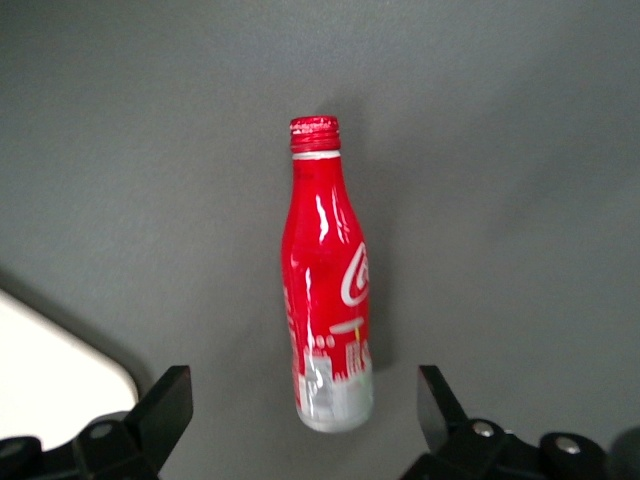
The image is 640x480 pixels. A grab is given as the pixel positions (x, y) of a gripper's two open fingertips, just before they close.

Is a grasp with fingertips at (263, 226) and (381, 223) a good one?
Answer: Yes

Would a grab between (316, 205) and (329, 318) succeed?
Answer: No

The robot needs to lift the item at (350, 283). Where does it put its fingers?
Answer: [[265, 277], [385, 266]]

